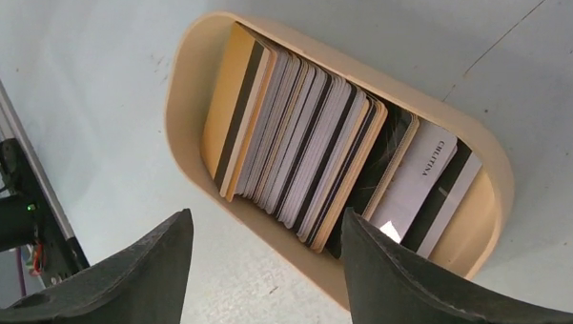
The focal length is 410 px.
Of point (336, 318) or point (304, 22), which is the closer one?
point (304, 22)

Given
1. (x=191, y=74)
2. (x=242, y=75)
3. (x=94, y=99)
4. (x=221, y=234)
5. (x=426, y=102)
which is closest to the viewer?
(x=426, y=102)

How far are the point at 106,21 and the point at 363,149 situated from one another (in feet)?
0.884

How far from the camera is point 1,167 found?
512 millimetres

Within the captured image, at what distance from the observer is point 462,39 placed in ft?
0.617

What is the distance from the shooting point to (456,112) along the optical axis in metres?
0.177

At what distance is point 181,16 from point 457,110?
201mm

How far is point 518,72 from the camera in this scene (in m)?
0.178

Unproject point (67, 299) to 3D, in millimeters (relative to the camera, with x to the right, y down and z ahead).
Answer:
(-38, 24, 69)

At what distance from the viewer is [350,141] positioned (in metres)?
0.194

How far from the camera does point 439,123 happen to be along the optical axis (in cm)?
15.7

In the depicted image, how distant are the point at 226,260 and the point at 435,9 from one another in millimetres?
216

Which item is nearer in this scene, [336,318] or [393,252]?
[393,252]

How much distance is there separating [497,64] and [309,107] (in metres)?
0.084

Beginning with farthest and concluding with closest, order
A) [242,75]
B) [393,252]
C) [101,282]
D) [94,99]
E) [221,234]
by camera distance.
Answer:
[94,99] → [221,234] → [242,75] → [393,252] → [101,282]

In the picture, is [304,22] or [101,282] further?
[304,22]

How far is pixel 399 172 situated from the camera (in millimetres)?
191

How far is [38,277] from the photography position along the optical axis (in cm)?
53.0

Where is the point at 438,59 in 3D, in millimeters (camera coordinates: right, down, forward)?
(71, -48, 196)

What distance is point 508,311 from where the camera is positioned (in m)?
0.064

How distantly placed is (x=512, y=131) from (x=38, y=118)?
18.49 inches

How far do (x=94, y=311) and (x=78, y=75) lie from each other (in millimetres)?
382

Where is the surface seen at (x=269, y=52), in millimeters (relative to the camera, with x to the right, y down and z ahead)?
(-8, -51, 194)
